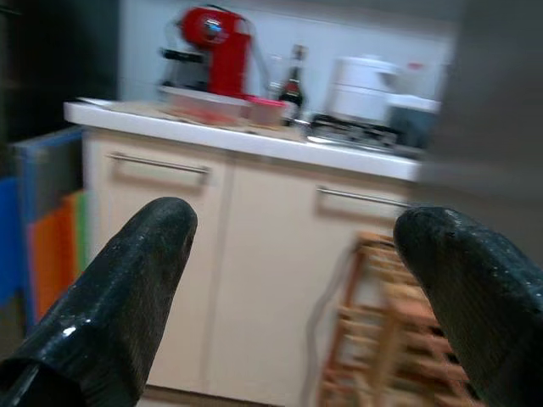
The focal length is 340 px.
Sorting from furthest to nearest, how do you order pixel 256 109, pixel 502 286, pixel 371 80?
pixel 371 80 > pixel 256 109 > pixel 502 286

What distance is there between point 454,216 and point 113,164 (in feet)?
2.26

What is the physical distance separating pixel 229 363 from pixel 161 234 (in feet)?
2.76

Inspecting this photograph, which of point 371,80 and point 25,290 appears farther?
point 371,80

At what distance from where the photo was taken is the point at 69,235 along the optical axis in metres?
0.71

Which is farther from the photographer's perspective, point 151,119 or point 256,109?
point 256,109

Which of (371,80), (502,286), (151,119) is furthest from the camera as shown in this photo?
(371,80)

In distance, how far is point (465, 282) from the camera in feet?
0.24

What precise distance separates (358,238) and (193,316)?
0.41 m

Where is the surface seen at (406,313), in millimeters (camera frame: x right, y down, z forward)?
(179, 151, 454)

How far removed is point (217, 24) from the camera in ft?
2.97

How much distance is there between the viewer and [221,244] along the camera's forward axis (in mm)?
727

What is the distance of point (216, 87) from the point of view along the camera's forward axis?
3.144ft

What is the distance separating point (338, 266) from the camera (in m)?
0.73

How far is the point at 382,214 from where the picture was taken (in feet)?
2.27

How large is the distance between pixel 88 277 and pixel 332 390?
85.7 cm

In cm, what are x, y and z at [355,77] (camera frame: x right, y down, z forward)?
(22.9, -33.3, 93.1)

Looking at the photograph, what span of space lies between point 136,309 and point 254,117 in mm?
743

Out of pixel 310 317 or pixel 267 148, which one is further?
pixel 310 317

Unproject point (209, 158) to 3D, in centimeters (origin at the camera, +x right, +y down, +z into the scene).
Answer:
(-12.3, -8.2, 67.3)

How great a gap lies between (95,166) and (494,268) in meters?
0.73

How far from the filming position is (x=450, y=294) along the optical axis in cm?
8.0

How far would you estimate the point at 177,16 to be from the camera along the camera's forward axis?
109.9cm
